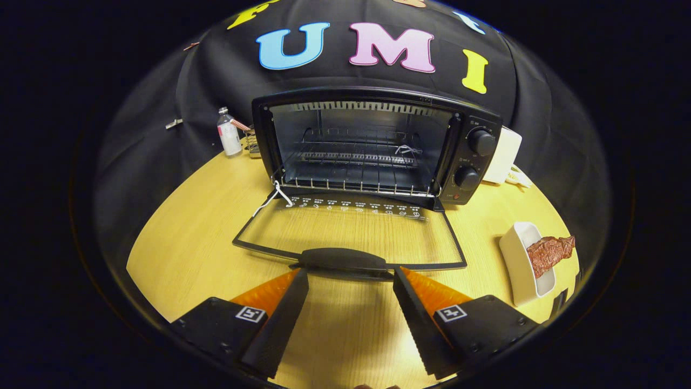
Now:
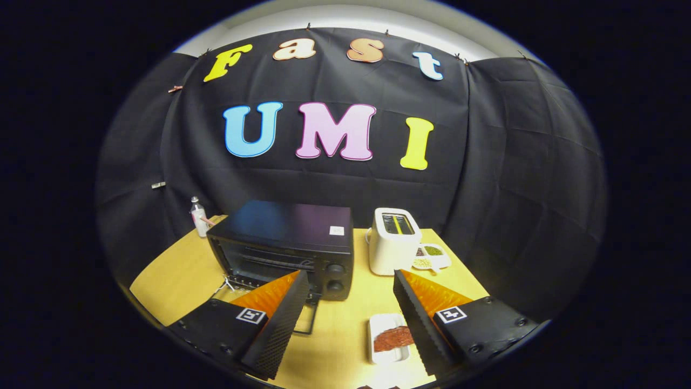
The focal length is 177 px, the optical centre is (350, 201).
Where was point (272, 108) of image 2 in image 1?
[317, 27]
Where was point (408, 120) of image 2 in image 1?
[464, 50]
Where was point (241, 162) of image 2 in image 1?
[279, 75]
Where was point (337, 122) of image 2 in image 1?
[395, 38]
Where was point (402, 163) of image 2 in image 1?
[464, 83]
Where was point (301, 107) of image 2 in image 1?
[353, 25]
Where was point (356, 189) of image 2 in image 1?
hidden
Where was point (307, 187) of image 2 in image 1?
hidden
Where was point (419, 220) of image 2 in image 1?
hidden
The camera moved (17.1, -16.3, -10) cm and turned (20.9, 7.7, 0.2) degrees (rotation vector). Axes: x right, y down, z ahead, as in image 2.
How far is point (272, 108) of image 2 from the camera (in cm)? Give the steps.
In image 1: (317, 27)
Lens distortion: too large to triangulate
Estimated depth ≈ 65.9 cm
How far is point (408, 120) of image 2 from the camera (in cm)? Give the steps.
In image 1: (464, 50)
Lens distortion: too large to triangulate
Estimated depth ≈ 76.8 cm
